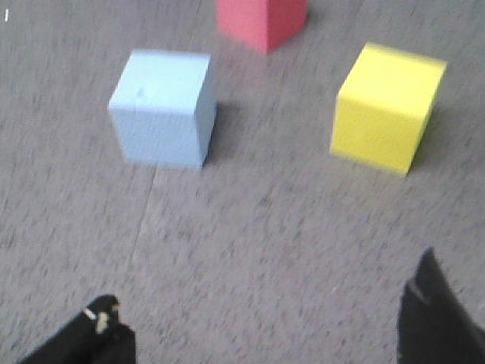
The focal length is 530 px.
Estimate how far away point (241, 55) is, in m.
0.48
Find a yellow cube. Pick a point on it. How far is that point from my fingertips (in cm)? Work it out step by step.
Where the fingertips would meet: at (264, 329), depth ≈ 11.7 cm
Yellow cube: at (389, 105), depth ≈ 35.0 cm
Ahead = object depth - fingertip depth = 35.0 - 11.7 = 23.3 cm
Right of the fingertips ≈ 8.8 cm
Down from the fingertips ≈ -8.4 cm
Total distance = √(ahead² + right² + down²) = √(23.3² + 8.8² + (-8.4)²) = 26.3 cm
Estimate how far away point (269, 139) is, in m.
0.41
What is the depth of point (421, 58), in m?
0.48
